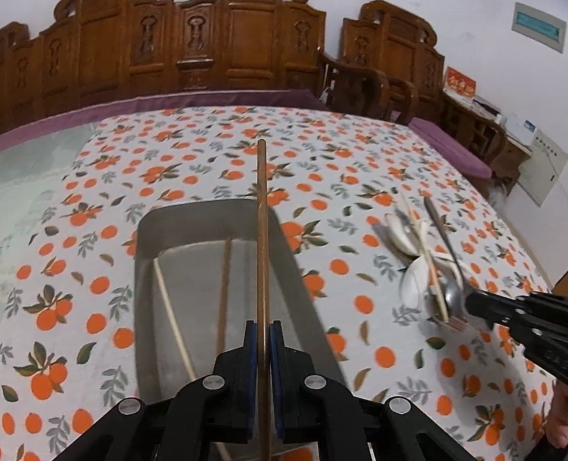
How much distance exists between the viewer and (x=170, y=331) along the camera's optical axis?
7.72 inches

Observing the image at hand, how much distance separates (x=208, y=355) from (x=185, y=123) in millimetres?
466

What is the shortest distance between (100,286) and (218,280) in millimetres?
119

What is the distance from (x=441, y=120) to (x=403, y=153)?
1175 millimetres

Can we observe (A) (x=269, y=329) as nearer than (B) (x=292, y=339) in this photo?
Yes

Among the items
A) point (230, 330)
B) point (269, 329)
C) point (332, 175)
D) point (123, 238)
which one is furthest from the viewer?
point (332, 175)

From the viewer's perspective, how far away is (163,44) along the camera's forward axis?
919mm

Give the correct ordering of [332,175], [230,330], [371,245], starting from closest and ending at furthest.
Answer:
[230,330]
[371,245]
[332,175]

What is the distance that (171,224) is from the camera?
0.242 meters

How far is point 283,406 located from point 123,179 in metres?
0.381

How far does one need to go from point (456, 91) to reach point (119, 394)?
2025mm

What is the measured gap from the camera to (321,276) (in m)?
0.269

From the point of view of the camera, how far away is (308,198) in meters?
0.362

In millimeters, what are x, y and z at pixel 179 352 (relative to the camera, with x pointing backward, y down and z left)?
(-185, 94, 82)

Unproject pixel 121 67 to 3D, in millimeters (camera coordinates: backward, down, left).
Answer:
(-905, -773, 703)

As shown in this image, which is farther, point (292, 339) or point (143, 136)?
point (143, 136)

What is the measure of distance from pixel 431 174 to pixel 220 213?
479 mm

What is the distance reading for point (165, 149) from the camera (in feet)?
1.355

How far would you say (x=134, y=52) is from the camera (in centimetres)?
89.3

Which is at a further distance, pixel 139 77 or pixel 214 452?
pixel 139 77

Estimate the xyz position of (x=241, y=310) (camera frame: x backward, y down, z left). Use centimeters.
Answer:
(-22.4, 6.8, 3.6)

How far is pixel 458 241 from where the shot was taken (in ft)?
1.190

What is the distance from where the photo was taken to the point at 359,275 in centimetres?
27.8
